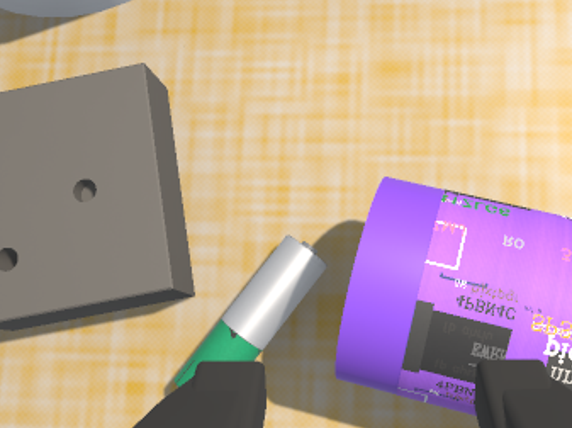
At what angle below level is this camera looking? About 75°.
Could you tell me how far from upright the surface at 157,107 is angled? About 1°.
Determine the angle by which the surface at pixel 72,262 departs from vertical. About 90°.
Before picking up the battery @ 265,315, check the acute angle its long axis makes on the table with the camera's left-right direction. About 51°.
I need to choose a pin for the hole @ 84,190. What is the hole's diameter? About 0.6 centimetres.
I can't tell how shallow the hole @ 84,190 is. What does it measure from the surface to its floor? About 0.5 centimetres.
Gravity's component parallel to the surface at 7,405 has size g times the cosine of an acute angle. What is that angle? About 90°.
